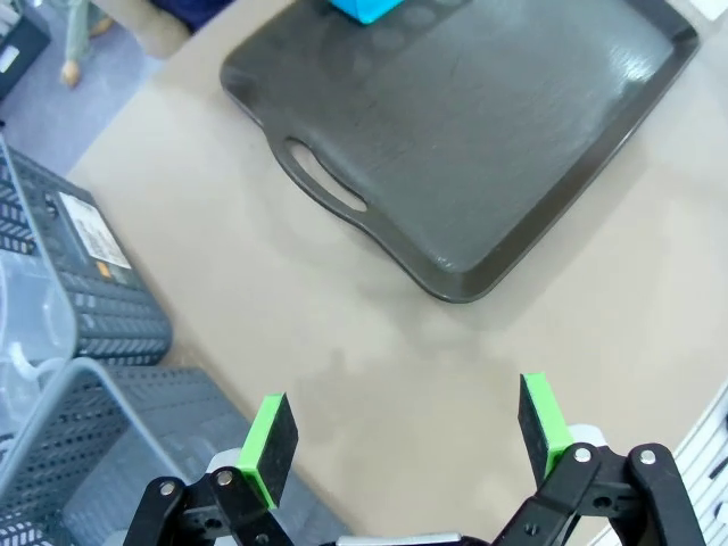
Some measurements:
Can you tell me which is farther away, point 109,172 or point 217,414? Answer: point 109,172
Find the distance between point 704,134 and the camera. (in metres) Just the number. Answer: 0.278
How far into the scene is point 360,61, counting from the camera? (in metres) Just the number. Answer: 0.318
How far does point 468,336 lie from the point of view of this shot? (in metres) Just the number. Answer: 0.291
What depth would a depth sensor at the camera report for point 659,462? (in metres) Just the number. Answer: 0.074
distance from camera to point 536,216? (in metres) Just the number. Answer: 0.281
